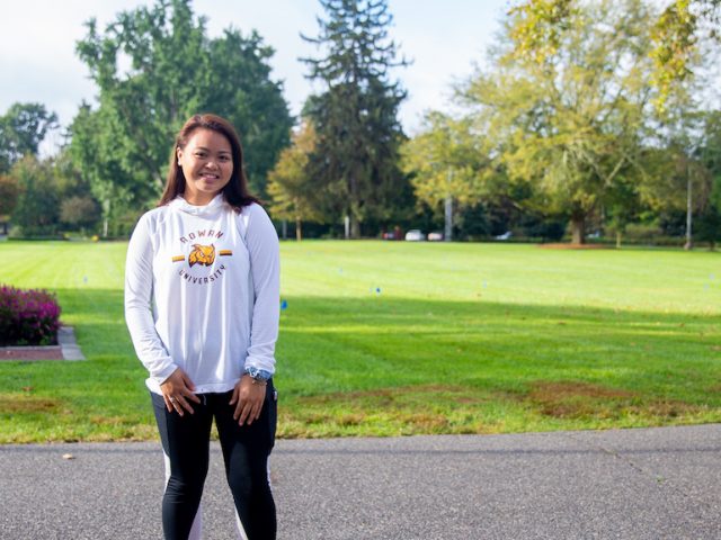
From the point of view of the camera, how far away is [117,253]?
3731cm

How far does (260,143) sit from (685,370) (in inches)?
2524

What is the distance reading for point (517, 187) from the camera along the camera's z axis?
174 feet

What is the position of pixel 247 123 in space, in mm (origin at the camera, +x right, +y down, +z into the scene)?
(-9597, -12462, 67750)

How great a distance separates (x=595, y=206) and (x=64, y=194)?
50.6 m

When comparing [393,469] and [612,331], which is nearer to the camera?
[393,469]

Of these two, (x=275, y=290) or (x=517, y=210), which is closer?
(x=275, y=290)

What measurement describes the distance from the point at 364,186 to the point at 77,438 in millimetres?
63116

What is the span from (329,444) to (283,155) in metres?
62.3

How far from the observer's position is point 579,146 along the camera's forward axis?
43.8 m

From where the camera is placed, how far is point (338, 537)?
3750 millimetres

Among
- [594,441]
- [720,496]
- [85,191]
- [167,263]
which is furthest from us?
[85,191]

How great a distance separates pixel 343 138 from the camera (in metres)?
68.1

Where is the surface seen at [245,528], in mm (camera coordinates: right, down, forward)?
(-423, 946, 2926)

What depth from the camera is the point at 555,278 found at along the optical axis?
76.0ft

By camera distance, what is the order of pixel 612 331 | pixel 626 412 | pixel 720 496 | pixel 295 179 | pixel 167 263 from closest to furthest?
pixel 167 263 < pixel 720 496 < pixel 626 412 < pixel 612 331 < pixel 295 179

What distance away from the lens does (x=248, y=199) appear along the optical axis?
3.03 m

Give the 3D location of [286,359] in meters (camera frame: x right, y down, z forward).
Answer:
(-0.86, 1.04, 9.27)

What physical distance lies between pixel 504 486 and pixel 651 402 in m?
3.01

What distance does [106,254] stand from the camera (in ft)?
118

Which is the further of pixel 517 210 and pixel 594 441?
pixel 517 210

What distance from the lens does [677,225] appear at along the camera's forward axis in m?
65.4

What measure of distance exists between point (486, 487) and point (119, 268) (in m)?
24.0
